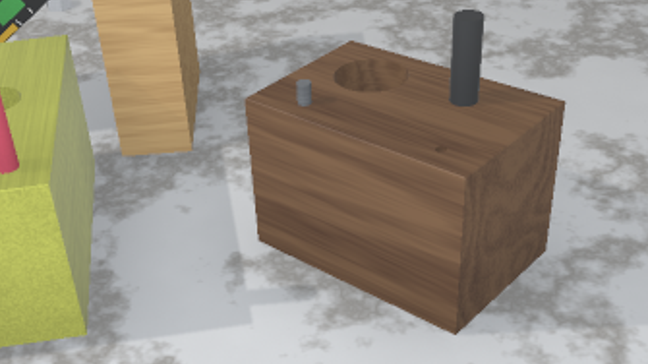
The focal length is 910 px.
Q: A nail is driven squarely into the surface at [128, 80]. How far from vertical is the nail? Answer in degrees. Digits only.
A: 90
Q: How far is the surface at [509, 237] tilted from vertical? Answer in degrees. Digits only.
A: 0
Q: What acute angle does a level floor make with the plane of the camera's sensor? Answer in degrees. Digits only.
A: 58
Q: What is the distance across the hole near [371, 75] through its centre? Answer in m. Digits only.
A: 0.030
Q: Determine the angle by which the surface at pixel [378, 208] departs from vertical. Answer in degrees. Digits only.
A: 0
